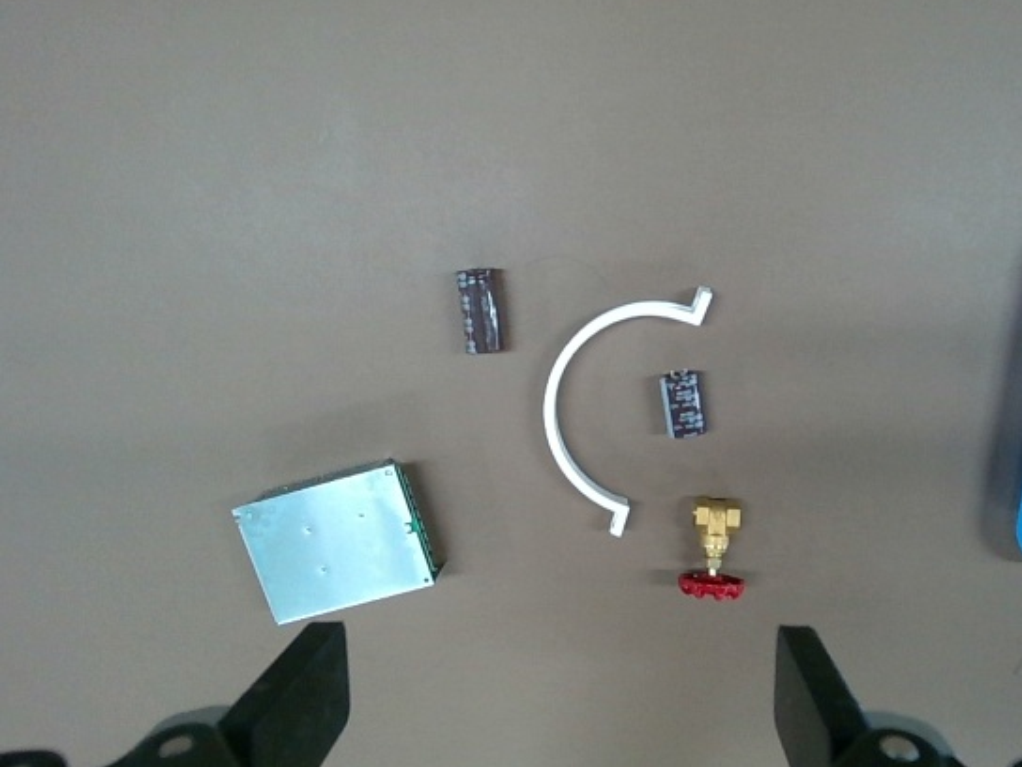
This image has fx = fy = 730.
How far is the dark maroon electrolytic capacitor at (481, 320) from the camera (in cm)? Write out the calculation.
Physical span ≈ 6.0 cm
Edges: (478, 269), (483, 351)
Span in the image = √((483 - 478)² + (351 - 269)²) = 82 px
Distance from the camera = focal length · physical span / span in the image = 730 · 6.0 / 82 = 53.4 cm
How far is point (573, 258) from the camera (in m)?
0.547
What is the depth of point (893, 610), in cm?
59.2
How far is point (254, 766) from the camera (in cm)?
11.2
